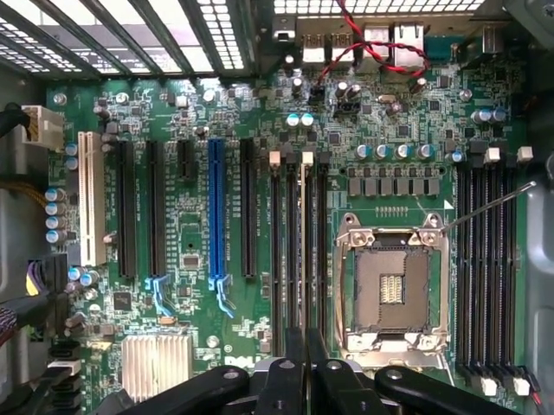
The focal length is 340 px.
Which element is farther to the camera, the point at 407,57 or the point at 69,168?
the point at 69,168

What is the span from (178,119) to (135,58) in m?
0.044

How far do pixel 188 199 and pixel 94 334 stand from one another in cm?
11.3

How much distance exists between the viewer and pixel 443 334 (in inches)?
8.97

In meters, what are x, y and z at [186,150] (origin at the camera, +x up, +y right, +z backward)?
(0.040, -0.059, -0.222)

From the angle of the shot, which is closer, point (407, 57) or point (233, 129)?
point (407, 57)

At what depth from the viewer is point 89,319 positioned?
9.10 inches

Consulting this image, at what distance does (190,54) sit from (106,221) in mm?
122

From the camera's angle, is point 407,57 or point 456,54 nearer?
point 407,57

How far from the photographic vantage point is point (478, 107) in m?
0.225

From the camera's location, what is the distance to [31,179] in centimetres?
22.0

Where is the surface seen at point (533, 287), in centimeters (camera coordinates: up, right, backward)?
(-5.0, 17.0, -22.2)

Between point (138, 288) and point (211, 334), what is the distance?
2.30 inches

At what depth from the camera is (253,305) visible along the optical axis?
9.06 inches

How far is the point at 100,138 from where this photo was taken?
0.722ft

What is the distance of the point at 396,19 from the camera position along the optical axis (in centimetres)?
19.1

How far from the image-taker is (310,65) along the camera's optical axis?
0.216m

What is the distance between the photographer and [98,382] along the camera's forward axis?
23.2 centimetres

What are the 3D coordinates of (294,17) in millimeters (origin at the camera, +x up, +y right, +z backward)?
(109, 10, -191)

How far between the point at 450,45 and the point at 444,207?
0.104 meters
